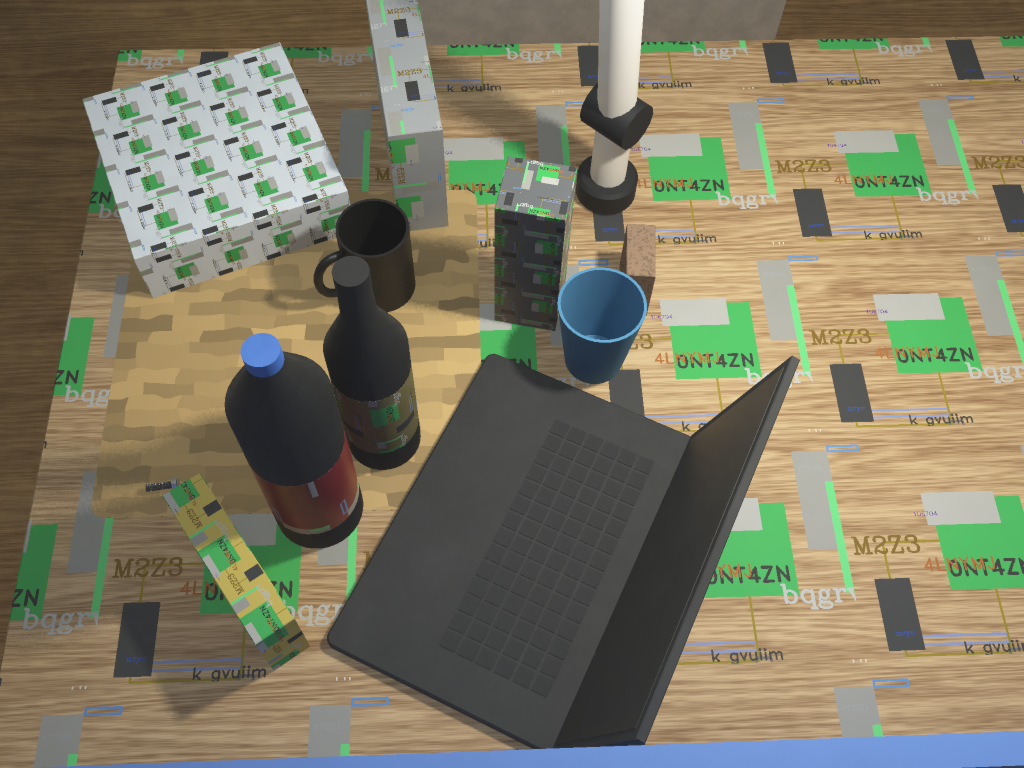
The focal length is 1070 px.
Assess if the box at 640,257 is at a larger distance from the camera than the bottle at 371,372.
yes
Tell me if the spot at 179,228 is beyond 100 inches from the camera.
no
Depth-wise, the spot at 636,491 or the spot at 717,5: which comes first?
spot at 636,491
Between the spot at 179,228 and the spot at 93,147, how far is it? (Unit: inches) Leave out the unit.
55.0
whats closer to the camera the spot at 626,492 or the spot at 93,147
spot at 626,492
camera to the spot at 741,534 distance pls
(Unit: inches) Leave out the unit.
42.0
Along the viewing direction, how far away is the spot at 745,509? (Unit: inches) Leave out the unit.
42.6
